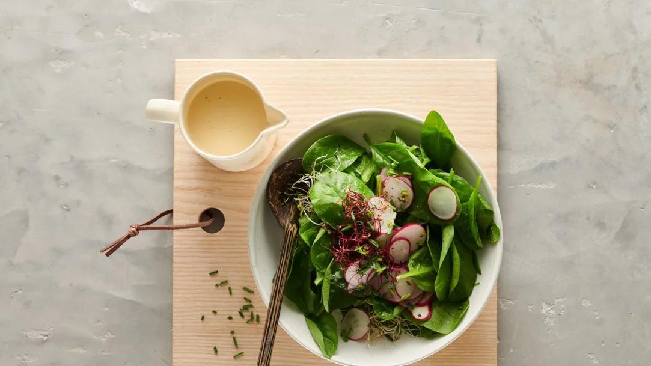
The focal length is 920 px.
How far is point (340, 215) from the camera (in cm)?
78.0
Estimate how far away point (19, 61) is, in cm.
93.8
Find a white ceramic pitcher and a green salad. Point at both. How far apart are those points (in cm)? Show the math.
White ceramic pitcher: at (220, 161), depth ≈ 81.6 cm
Green salad: at (385, 238), depth ≈ 78.9 cm
Gap in the image plane ≈ 15.9 cm
Depth gap = 81.6 − 78.9 = 2.7 cm
Distance = √(gap in the image plane² + depth gap²) = √(15.9² + 2.7²) = 16.1 cm
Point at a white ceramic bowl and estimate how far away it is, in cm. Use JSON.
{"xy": [274, 234], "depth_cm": 84.2}
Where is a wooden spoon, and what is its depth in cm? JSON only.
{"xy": [274, 303], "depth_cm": 79.4}
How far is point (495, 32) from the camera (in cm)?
92.6
